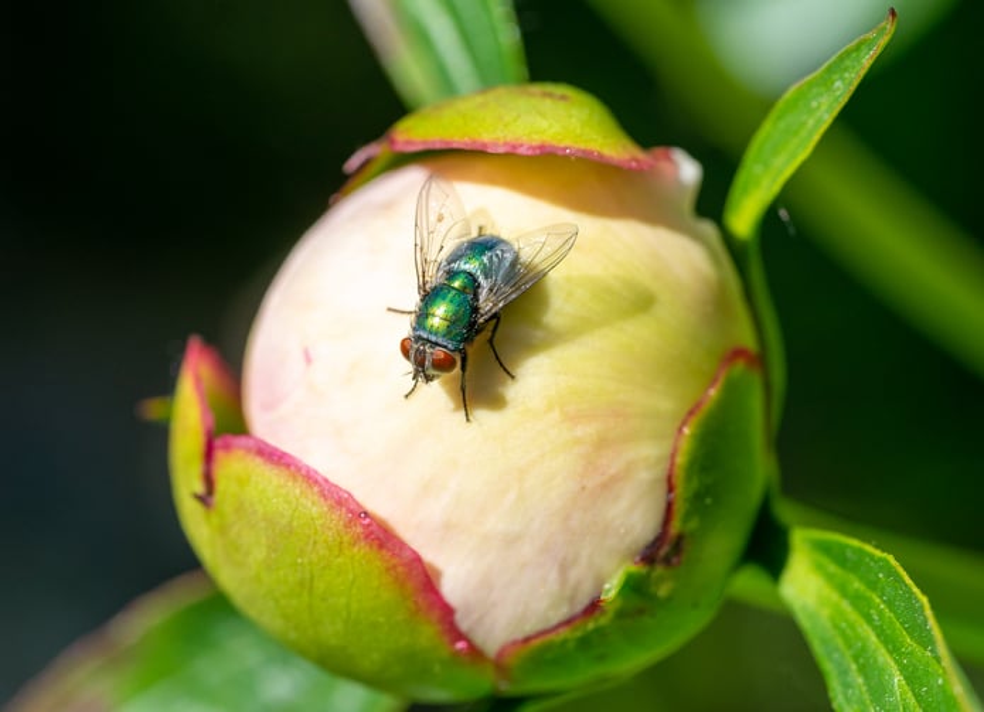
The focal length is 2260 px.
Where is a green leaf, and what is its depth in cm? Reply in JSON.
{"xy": [780, 166], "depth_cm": 12.6}
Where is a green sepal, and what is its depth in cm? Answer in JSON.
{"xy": [309, 555], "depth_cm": 12.0}
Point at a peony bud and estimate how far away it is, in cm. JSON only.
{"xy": [538, 448], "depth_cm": 12.1}
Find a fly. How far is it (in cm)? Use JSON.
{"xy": [467, 283], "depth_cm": 12.5}
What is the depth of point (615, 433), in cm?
12.2
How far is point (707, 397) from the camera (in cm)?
12.4
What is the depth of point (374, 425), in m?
0.121
